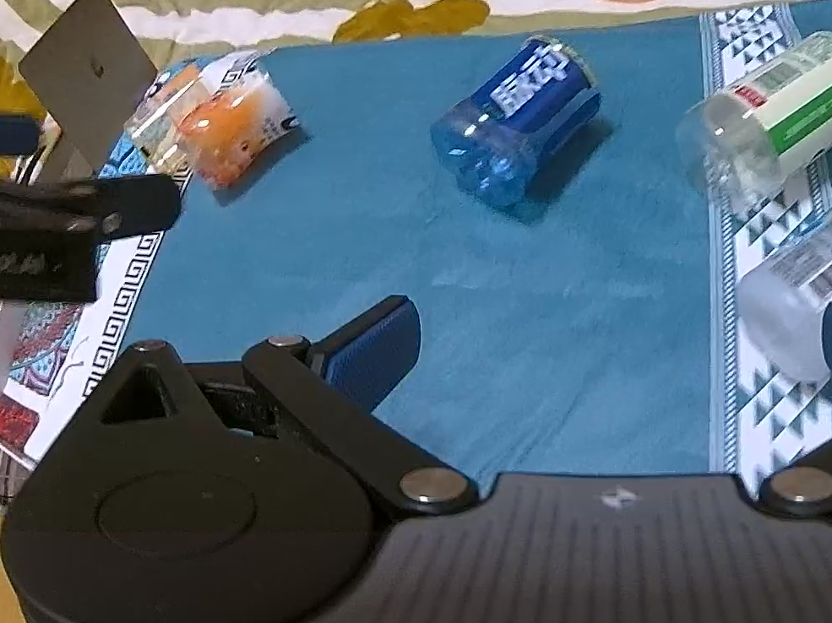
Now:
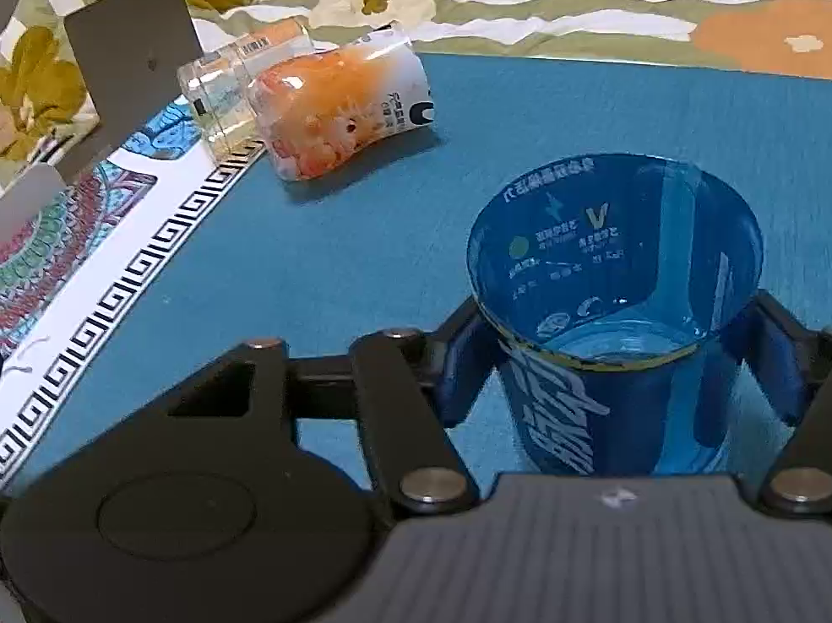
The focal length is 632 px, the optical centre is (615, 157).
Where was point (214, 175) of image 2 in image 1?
hidden
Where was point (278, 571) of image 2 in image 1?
on the gripper
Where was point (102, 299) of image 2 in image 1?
[116, 301]
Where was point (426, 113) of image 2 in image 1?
[292, 122]
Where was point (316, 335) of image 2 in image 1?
[248, 295]
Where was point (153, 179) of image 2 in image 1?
hidden
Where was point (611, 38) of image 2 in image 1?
out of view
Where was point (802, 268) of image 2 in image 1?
[530, 210]
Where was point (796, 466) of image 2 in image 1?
on the gripper
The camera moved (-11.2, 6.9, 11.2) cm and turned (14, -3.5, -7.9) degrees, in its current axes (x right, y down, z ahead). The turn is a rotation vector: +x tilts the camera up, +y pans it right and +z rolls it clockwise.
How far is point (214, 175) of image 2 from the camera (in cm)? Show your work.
Same point in image 1: hidden, so can't triangulate
Depth ≈ 30.6 cm
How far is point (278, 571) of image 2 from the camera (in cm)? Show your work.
Same point in image 1: it moves with the camera, so can't triangulate
Depth ≈ 4.0 cm
